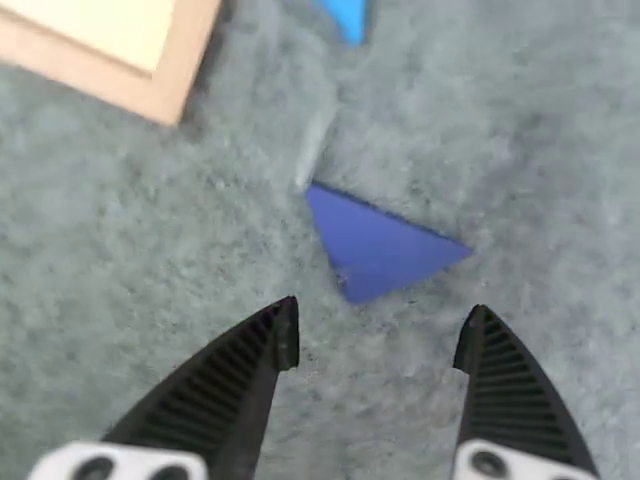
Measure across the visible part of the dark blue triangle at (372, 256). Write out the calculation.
Actual size ≈ 3.5 cm
Opposite edges: (354, 302), (391, 213)
Size in pixels = sqrt((391 - 354)^2 + (302 - 213)^2) = 96 px
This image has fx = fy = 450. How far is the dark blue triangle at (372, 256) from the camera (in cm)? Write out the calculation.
Depth = focal length * actual size / size in pixels = 450 * 3.5 / 96 = 16.4 cm
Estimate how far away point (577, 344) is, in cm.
19.9
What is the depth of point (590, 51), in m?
0.15
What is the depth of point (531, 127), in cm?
15.9
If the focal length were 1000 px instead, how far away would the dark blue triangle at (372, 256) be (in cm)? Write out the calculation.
Depth = focal length * actual size / size in pixels = 1000 * 3.5 / 96 = 36.5 cm
